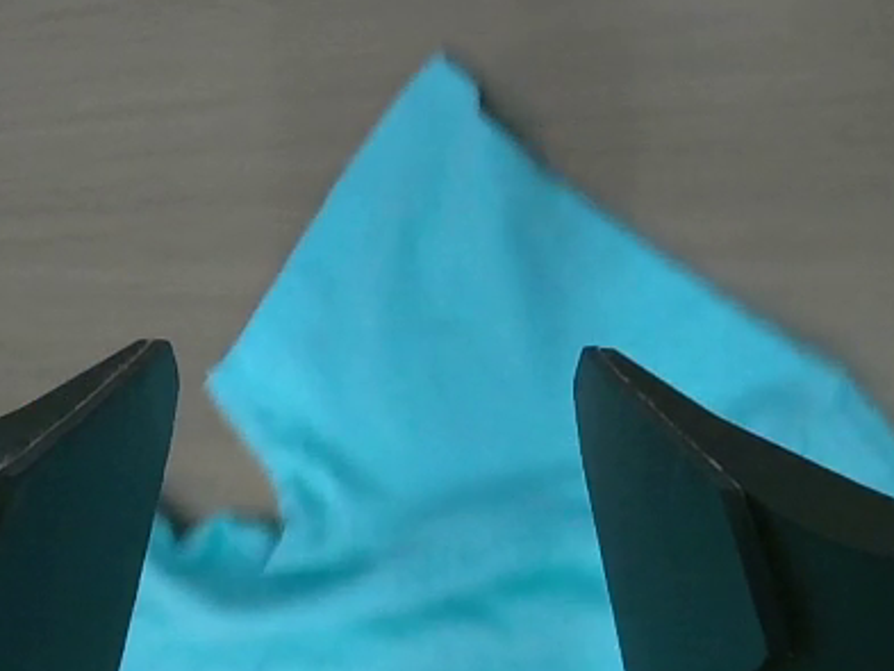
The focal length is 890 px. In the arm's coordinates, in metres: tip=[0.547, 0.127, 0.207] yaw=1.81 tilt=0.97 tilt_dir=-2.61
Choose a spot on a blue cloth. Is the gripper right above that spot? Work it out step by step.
Blue cloth: pixel (410, 642)
Going straight down, the gripper lands at: (578, 321)
Error right in the image ~ -0.065 m
Error up in the image ~ -0.125 m
Image right, in the arm's axes = (cos(yaw), sin(yaw)) = (cos(1.81), sin(1.81)) = (-0.237, 0.972)
Image up, in the arm's axes = (-sin(yaw), cos(yaw)) = (-0.972, -0.237)
Move = error right * image right + error up * image up = -0.065 * (-0.237, 0.972) + (-0.125) * (-0.972, -0.237) = (0.137, -0.034) m
New position = tip + move = (0.547, 0.127) + (0.137, -0.034) = (0.684, 0.093) m
Length of the move = sqrt(0.137**2 + (-0.034)**2) = 0.141 m
Lined up (within 0.02 m)? 0.141 >= 0.02, so no
